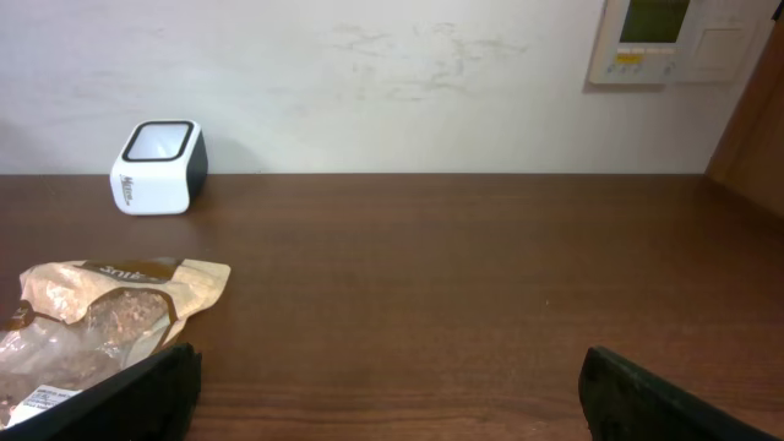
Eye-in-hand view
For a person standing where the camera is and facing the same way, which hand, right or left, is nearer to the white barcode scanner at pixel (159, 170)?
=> left
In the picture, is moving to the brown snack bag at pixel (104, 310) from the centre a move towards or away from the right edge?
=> away from
